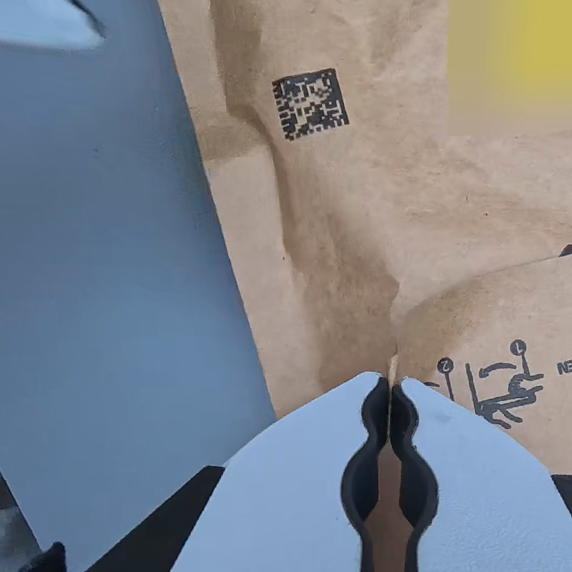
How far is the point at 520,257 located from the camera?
172 mm

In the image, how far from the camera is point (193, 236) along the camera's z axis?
0.736 feet

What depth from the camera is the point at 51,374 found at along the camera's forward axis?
22.9 centimetres

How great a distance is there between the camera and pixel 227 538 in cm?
7.7

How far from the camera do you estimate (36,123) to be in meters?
0.251

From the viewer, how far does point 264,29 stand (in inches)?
8.35

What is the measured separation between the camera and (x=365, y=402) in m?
0.111

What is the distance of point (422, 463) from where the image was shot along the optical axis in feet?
0.296

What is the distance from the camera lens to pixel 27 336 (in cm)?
23.5
